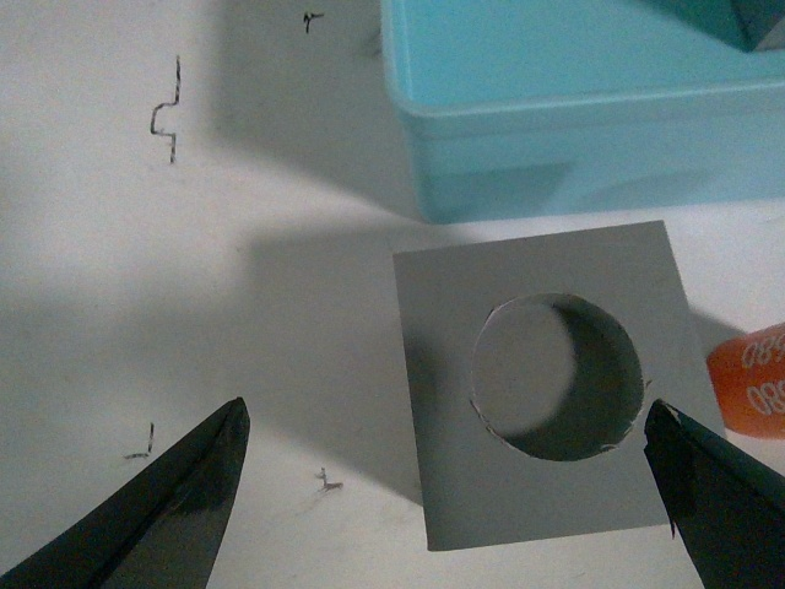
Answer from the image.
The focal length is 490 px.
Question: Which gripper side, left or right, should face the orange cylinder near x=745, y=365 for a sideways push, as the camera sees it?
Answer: right

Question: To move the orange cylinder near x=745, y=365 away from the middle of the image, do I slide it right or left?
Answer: right

